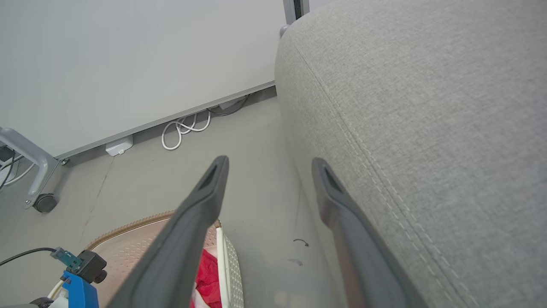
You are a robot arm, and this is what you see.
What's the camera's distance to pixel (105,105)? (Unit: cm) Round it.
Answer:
65
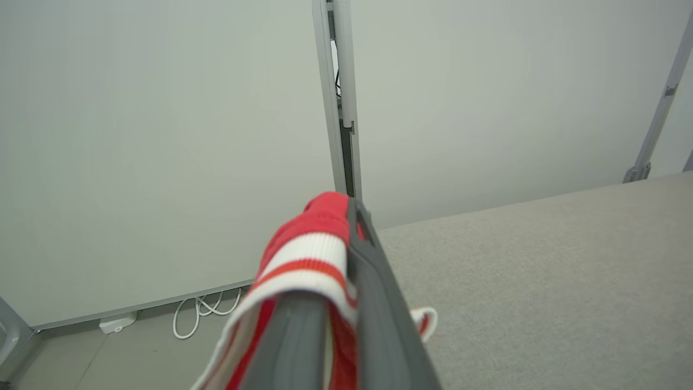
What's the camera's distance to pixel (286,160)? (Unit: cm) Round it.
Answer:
65
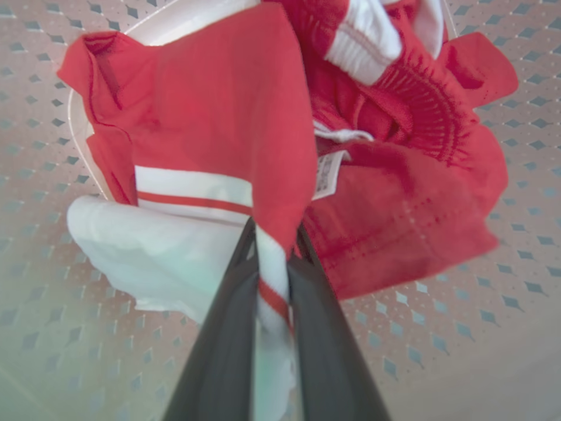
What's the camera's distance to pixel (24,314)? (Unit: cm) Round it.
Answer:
11
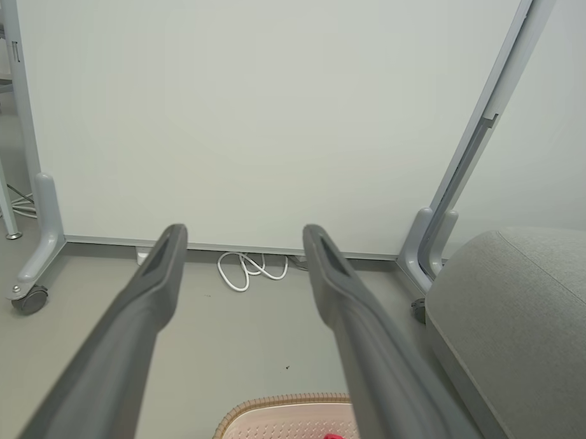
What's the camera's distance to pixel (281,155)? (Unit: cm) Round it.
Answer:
71
